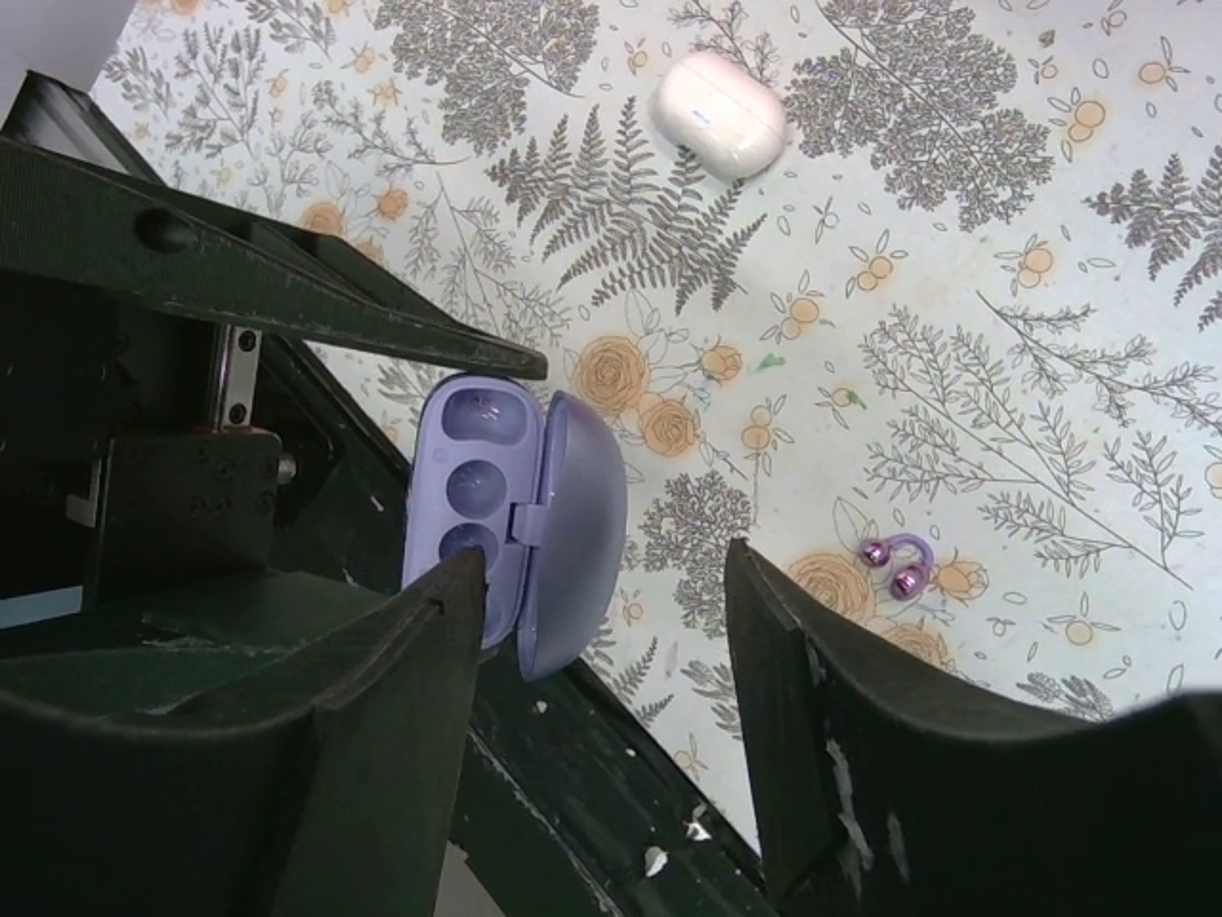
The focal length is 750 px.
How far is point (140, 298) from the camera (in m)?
0.141
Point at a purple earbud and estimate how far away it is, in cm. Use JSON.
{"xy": [909, 581], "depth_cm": 30.5}
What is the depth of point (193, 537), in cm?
18.8
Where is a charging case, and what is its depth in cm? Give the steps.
Location: (527, 488)
Edges: (497, 645), (535, 399)
Apparent size = sqrt((535 - 497)**2 + (645 - 399)**2) = 249 px
Real size ~ 5.4 cm
Distance = focal length * real size / apparent size = 750 * 5.4 / 249 = 16.3 cm
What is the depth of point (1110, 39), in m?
0.294
